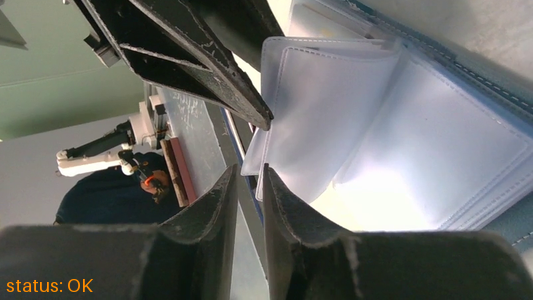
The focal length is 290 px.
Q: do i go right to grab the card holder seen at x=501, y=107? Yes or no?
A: yes
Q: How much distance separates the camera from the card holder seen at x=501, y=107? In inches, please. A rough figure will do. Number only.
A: 4
